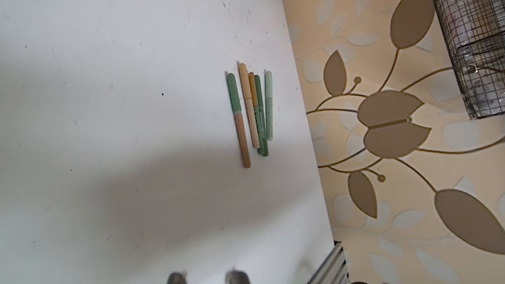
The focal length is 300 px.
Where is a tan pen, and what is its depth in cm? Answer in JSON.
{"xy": [243, 69], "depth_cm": 51.0}
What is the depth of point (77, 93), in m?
0.263
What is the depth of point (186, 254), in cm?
32.5
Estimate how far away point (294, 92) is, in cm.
71.9
